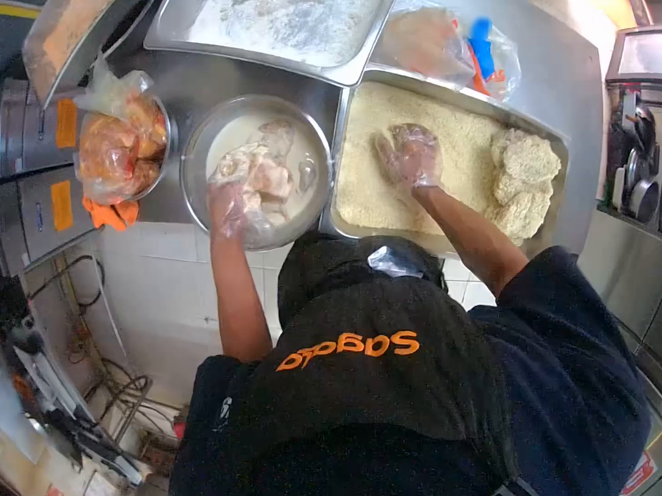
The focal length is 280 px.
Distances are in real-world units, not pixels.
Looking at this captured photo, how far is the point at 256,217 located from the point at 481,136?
49.1 cm

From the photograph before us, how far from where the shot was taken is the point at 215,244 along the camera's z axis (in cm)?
38.2

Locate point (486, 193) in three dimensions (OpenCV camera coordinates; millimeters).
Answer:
(345, -122, 550)

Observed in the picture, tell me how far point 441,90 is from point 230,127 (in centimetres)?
42.6

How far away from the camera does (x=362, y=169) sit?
522mm

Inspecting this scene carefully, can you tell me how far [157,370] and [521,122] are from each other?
2608mm

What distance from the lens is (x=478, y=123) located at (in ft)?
1.65

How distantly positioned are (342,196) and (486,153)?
334 millimetres

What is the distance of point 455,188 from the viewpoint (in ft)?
1.83

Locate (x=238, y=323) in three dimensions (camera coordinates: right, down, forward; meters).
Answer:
(-0.138, 0.113, 0.395)

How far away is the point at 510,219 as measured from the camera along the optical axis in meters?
0.49

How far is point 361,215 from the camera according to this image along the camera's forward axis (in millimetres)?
551

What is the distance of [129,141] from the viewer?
0.40m

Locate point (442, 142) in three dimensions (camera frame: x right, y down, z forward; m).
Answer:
(0.232, -0.220, 0.526)

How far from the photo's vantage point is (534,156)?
1.390 ft

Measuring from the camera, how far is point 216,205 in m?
0.38
